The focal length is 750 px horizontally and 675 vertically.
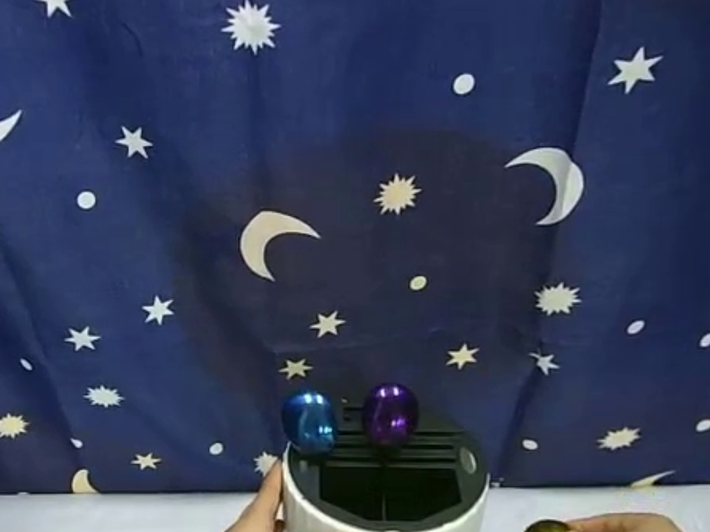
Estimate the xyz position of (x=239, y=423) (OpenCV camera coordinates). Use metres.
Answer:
(-0.109, 0.167, 0.696)

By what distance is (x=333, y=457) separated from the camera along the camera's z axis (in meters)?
0.539

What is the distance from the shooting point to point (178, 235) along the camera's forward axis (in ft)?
1.910

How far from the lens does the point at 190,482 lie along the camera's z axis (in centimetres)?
74.1

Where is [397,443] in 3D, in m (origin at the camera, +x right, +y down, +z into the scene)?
(0.031, 0.142, 0.538)

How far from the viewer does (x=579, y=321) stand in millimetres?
639

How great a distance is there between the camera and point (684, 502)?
780 millimetres

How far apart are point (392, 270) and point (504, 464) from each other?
0.954ft

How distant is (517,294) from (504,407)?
0.482 feet

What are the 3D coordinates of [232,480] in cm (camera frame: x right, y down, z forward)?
(-12.4, 24.7, 74.5)

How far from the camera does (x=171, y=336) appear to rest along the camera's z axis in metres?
0.633

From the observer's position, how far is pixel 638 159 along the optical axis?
55.9cm

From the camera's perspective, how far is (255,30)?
1.591 ft

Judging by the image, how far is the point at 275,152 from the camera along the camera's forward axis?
1.748 ft
